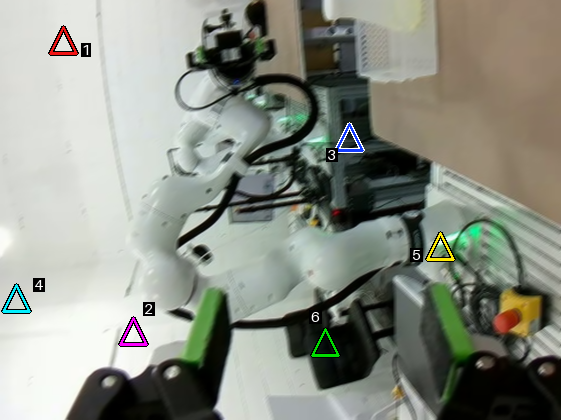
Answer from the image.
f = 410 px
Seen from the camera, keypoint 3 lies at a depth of 215 cm.
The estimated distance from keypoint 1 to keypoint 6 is 334 cm.
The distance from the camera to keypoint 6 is 263 cm.
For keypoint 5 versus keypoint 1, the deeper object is keypoint 1.
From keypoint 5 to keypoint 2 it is 289 cm.
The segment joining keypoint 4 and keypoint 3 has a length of 344 cm.
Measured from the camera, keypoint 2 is 314 cm away.
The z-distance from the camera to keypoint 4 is 342 cm.
